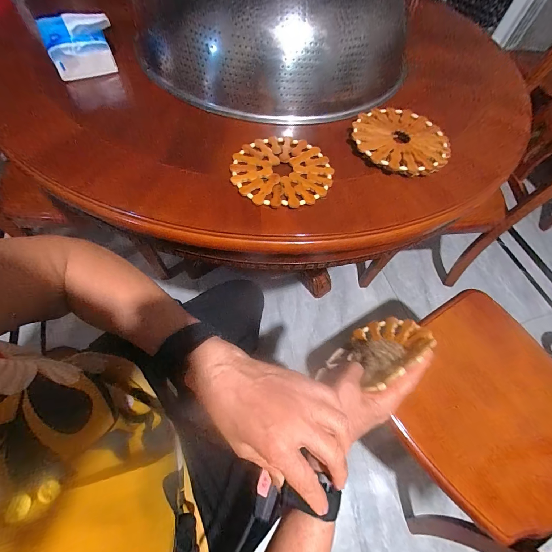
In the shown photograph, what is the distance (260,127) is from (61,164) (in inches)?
20.60

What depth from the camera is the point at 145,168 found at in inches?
27.49

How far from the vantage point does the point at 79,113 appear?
0.613m

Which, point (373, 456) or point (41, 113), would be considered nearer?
point (41, 113)

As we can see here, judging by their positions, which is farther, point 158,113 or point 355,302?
point 355,302

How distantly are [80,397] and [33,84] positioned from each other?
67.7 cm

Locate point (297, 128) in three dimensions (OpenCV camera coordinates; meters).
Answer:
(0.041, -0.277, 0.533)

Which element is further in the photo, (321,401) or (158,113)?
(158,113)

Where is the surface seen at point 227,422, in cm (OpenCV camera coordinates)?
(-4.3, 12.9, 24.9)

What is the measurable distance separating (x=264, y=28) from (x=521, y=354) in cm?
85.4

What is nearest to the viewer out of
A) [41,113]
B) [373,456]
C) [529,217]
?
[41,113]

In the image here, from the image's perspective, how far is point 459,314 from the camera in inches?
27.47

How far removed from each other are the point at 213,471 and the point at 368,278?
0.883 m

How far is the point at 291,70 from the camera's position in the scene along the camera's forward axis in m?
0.471

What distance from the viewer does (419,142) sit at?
492 mm

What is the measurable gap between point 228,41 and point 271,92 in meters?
0.100

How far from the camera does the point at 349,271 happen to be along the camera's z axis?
3.748ft

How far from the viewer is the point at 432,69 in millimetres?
648

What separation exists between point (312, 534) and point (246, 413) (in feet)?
0.437

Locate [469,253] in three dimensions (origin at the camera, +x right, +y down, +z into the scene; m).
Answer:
(0.721, -0.083, 1.055)

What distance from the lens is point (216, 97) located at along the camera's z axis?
52.1 centimetres

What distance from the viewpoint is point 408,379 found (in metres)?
0.320

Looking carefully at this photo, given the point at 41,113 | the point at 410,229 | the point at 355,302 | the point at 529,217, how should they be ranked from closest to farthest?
the point at 410,229, the point at 41,113, the point at 355,302, the point at 529,217
